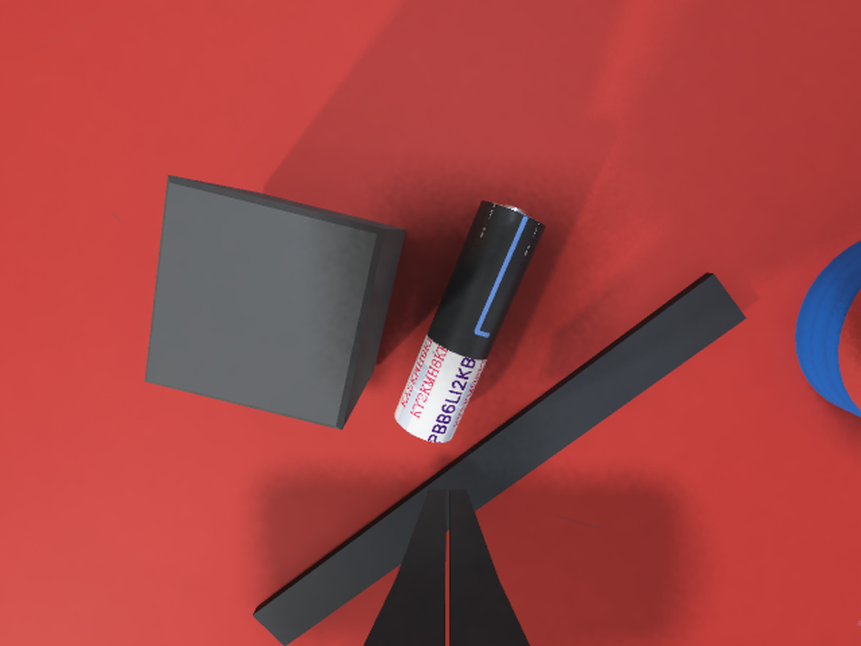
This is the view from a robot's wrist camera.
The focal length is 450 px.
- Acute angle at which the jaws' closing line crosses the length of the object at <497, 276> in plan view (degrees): 68 degrees
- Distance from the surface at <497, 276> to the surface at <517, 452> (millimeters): 58 mm
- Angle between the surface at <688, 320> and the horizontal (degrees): 0 degrees
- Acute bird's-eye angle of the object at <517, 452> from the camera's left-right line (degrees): 40 degrees
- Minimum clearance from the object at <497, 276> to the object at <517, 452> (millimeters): 11 mm
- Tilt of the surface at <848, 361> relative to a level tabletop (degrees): 90 degrees
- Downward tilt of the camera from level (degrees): 78 degrees
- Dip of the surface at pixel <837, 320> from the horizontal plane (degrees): 89 degrees
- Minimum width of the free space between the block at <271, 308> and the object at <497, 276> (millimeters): 10 mm
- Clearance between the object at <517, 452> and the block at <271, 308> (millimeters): 39 mm
